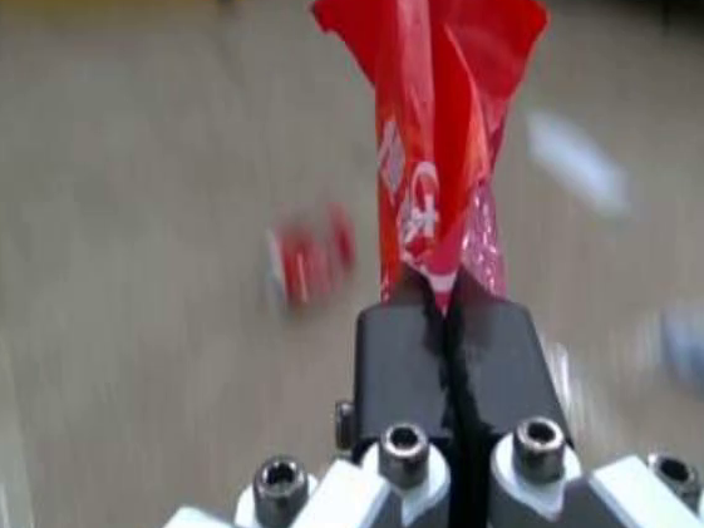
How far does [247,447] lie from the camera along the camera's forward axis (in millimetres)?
561

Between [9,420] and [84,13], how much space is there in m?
1.283

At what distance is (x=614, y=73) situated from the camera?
154.0 cm

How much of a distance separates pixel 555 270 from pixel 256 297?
0.397m

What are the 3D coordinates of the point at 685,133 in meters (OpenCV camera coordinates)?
(0.690, -0.203, 1.244)

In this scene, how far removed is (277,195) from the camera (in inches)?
36.80

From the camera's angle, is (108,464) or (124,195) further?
(124,195)

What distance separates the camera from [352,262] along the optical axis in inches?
31.50

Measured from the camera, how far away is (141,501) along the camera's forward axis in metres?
0.511

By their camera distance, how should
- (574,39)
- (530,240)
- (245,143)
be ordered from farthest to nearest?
(574,39) > (245,143) > (530,240)

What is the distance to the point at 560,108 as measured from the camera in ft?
4.330

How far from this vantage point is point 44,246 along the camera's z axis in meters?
0.797

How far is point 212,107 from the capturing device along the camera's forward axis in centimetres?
119.4

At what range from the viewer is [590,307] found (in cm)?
75.6

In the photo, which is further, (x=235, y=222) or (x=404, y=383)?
(x=235, y=222)

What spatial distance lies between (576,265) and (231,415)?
500 millimetres

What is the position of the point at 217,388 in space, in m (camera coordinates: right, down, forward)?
(-0.133, 0.093, 0.616)

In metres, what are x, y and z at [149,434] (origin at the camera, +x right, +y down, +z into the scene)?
(-0.184, 0.117, 0.566)

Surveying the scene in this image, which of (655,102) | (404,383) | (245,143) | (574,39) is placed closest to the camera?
(404,383)

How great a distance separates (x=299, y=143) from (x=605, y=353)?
1.961ft

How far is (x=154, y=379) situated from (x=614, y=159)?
0.878 metres

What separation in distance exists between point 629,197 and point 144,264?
760 millimetres

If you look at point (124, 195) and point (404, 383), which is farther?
point (124, 195)
